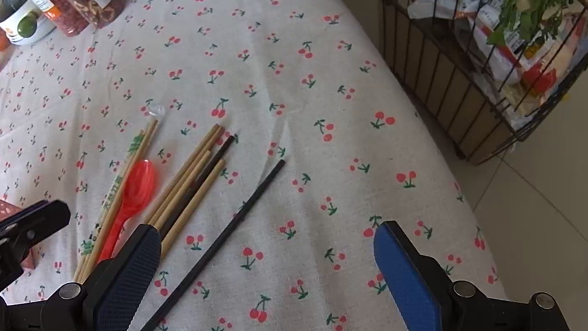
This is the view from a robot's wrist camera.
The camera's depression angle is 68°.
